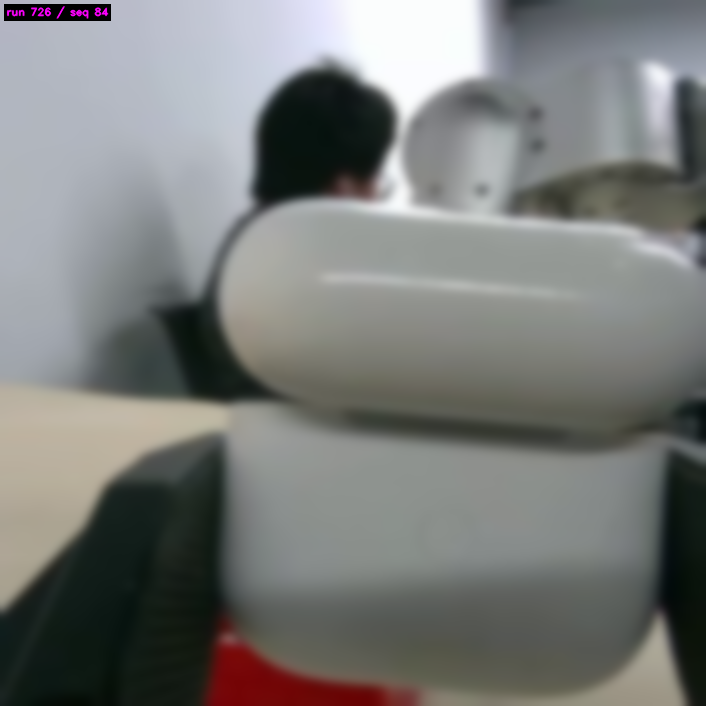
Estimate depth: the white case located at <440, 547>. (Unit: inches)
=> Measured from the camera, the white case located at <440, 547> is 3.2 in away.
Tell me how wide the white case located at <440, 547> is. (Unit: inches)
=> A gripper closing on the white case located at <440, 547> needs an opening of about 1.2 in.
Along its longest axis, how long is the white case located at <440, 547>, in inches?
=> The real-world length of the white case located at <440, 547> comes to approximately 1.9 in.
